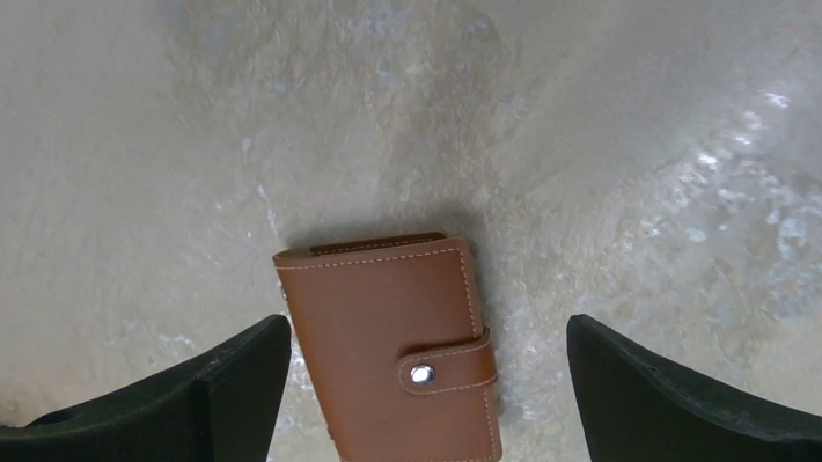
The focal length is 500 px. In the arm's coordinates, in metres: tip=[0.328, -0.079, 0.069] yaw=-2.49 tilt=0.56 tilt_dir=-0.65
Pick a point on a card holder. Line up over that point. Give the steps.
Card holder: pixel (381, 294)
Going straight down, the gripper lands at: (446, 276)
Offset right in the picture ≈ -0.026 m
Offset up in the picture ≈ -0.009 m
Picture right, in the arm's axes = (cos(yaw), sin(yaw)) = (cos(-2.49), sin(-2.49)) = (-0.795, -0.606)
Picture up, in the arm's axes = (-sin(yaw), cos(yaw)) = (0.606, -0.795)
Move = offset right * picture right + offset up * picture up = -0.026 * (-0.795, -0.606) + (-0.009) * (0.606, -0.795) = (0.015, 0.023) m
New position = tip + move = (0.328, -0.079) + (0.015, 0.023) = (0.343, -0.056) m
Length of the move = sqrt(0.015^2 + 0.023^2) = 0.027 m
Lined up before the move (within 0.02 m)? 0.027 >= 0.02, so no
